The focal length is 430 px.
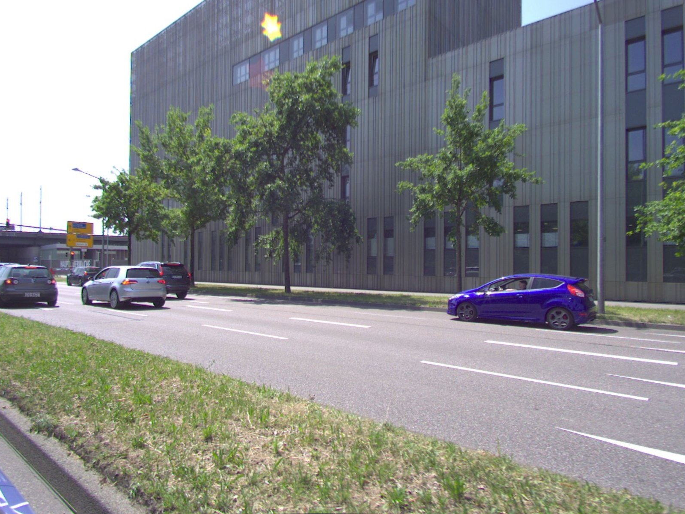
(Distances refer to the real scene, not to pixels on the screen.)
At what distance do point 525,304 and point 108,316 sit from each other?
11778mm

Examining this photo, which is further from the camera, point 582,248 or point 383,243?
point 383,243

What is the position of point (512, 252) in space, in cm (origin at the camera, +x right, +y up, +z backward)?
(885, 25, -2270)

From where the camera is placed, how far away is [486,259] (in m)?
23.6

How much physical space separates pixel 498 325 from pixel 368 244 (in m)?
16.8

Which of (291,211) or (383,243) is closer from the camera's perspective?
(291,211)

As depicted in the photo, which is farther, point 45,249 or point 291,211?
point 45,249

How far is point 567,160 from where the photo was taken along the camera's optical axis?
21.2m

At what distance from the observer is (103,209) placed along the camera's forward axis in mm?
32030

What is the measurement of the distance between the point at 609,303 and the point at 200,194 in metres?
22.9

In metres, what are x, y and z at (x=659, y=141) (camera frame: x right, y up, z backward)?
(13.59, 4.83, -18.97)

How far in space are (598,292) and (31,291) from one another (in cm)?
1679

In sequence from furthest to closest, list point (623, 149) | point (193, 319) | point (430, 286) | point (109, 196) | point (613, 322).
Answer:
1. point (109, 196)
2. point (430, 286)
3. point (623, 149)
4. point (193, 319)
5. point (613, 322)

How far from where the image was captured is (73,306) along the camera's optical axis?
1558 centimetres

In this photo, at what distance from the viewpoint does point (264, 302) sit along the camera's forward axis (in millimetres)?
20983

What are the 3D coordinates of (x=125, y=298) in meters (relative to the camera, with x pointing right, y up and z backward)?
(-7.11, -1.33, -13.70)

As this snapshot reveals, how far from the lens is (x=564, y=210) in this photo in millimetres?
21207

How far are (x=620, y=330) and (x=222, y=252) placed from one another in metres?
33.5

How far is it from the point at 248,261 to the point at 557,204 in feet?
79.6

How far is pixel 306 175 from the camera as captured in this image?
22888mm

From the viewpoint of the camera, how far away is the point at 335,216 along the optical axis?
72.4ft

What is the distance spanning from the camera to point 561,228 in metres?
21.3

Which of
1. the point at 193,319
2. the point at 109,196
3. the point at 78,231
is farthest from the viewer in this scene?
the point at 78,231
